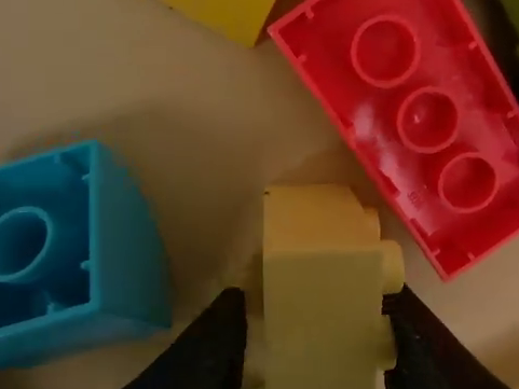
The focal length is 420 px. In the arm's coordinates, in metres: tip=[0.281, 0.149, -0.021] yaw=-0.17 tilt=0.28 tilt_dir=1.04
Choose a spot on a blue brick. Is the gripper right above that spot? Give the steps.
Blue brick: at (126, 258)
Where the gripper would land: (315, 307)
Offset right in the picture ~ -0.038 m
Offset up in the picture ~ 0.018 m
Picture right, in the arm's axes = (cos(yaw), sin(yaw)) = (cos(-0.17), sin(-0.17)) = (0.986, -0.169)
Picture up, in the arm's axes = (-sin(yaw), cos(yaw)) = (0.169, 0.986)
Move = offset right * picture right + offset up * picture up = -0.038 * (0.986, -0.169) + 0.018 * (0.169, 0.986) = (-0.034, 0.024) m
New position = tip + move = (0.281, 0.149) + (-0.034, 0.024) = (0.247, 0.173) m
Distance to move = sqrt((-0.034)**2 + 0.024**2) = 0.042 m
Lined up (within 0.02 m)? 0.042 >= 0.02, so no
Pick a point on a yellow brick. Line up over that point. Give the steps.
Yellow brick: at (324, 297)
Where the gripper would land: (315, 307)
Offset right in the picture ~ -0.002 m
Offset up in the picture ~ 0.015 m
Picture right, in the arm's axes = (cos(yaw), sin(yaw)) = (cos(-0.17), sin(-0.17)) = (0.986, -0.169)
Picture up, in the arm's axes = (-sin(yaw), cos(yaw)) = (0.169, 0.986)
Move = offset right * picture right + offset up * picture up = -0.002 * (0.986, -0.169) + 0.015 * (0.169, 0.986) = (0.001, 0.015) m
New position = tip + move = (0.281, 0.149) + (0.001, 0.015) = (0.282, 0.164) m
Distance to move = sqrt(0.001**2 + 0.015**2) = 0.015 m
Already lined up (within 0.02 m)? 0.015 < 0.02, so yes
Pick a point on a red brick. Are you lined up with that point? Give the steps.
Red brick: at (477, 184)
Where the gripper would land: (315, 307)
Offset right in the picture ~ 0.034 m
Offset up in the picture ~ 0.028 m
Picture right, in the arm's axes = (cos(yaw), sin(yaw)) = (cos(-0.17), sin(-0.17)) = (0.986, -0.169)
Picture up, in the arm's axes = (-sin(yaw), cos(yaw)) = (0.169, 0.986)
Move = offset right * picture right + offset up * picture up = 0.034 * (0.986, -0.169) + 0.028 * (0.169, 0.986) = (0.038, 0.022) m
New position = tip + move = (0.281, 0.149) + (0.038, 0.022) = (0.319, 0.171) m
Distance to move = sqrt(0.038**2 + 0.022**2) = 0.044 m
Lined up (within 0.02 m)? 0.044 >= 0.02, so no
